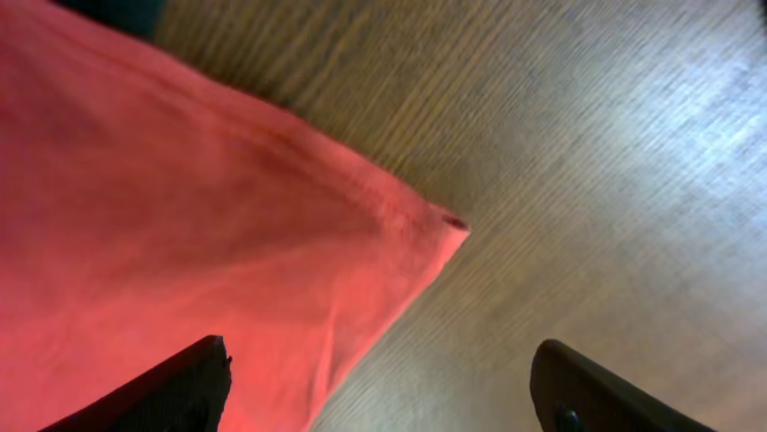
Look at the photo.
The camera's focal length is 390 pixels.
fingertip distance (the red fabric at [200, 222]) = 9.1 centimetres
